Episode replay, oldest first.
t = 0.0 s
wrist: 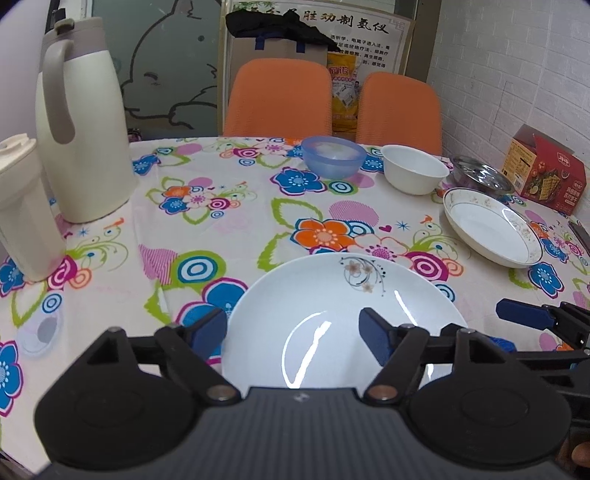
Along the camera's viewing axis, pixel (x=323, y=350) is 0.186 meters out.
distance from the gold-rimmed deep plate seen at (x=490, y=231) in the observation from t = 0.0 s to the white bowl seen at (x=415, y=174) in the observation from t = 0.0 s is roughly 0.149 meters
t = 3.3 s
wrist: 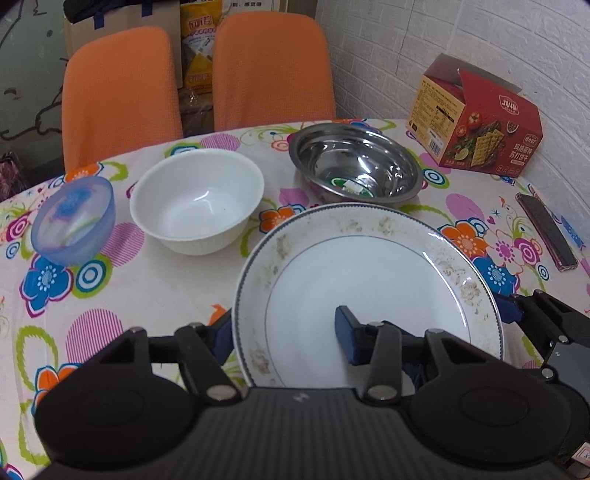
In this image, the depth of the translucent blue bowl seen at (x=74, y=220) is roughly 0.218 meters.
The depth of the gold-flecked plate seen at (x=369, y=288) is 0.166 meters.
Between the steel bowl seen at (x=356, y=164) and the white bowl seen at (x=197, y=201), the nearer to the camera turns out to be the white bowl.
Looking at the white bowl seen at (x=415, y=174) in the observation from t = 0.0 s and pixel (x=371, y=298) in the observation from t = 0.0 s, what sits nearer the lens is pixel (x=371, y=298) in the observation from t = 0.0 s.
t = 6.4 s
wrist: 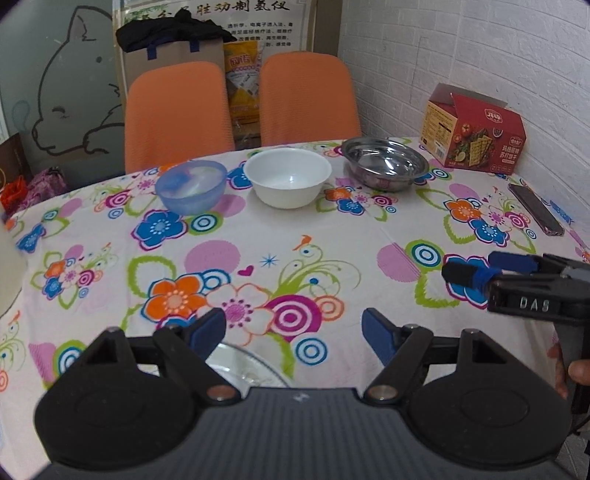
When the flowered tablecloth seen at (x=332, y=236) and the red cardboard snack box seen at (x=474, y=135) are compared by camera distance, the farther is the red cardboard snack box.
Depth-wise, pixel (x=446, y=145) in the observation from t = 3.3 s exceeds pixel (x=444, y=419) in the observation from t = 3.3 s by 0.283 meters.
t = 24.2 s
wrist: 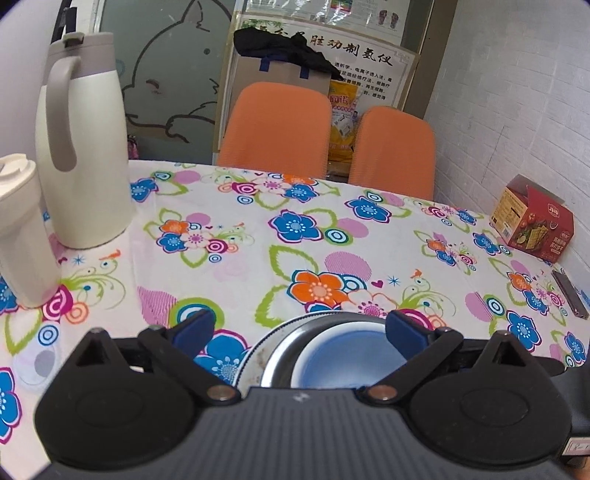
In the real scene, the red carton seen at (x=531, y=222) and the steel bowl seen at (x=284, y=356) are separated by 0.628 meters, point to point.
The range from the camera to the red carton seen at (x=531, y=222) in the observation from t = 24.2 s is 0.468 meters.
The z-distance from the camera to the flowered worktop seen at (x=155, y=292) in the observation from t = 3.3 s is 0.191 meters.
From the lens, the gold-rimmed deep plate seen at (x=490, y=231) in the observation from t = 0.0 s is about 0.342 meters away.
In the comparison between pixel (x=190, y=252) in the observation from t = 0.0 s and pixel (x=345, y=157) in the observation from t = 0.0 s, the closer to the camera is pixel (x=190, y=252) in the observation from t = 0.0 s.
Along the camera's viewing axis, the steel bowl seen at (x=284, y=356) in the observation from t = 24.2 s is 0.159 meters out.
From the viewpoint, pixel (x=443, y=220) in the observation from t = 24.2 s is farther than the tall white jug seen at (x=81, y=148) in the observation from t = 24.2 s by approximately 0.326 meters.
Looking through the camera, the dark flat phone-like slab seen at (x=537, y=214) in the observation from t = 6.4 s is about 0.374 meters away.
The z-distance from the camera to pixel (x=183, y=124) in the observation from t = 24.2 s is 1.252 meters.
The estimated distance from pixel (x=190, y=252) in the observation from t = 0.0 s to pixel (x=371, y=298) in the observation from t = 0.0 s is 0.173 meters.
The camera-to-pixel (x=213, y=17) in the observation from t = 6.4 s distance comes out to 0.836 meters.
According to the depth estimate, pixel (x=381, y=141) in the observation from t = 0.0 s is 0.905 meters from the camera.
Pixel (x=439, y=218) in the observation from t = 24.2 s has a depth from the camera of 0.529 meters.
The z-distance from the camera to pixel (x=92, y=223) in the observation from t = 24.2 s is 0.249 meters.
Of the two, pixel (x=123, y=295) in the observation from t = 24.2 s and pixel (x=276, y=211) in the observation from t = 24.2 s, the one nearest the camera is pixel (x=123, y=295) in the observation from t = 24.2 s.
